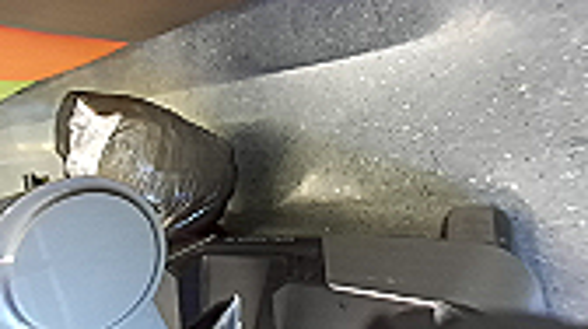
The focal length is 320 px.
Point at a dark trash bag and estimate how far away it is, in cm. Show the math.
Pixel: (162, 155)
Edge pixels: (68, 95), (222, 209)
Size in the image = sqrt((222 - 68)^2 + (209 - 95)^2) = 192 px
Actual size: about 31.5 cm
Distance from the camera = focal length * actual size / size in the image = 320 * 31.5 / 192 = 52.5 cm
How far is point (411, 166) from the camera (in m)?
0.513
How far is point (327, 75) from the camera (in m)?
0.574
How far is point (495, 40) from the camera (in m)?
0.430
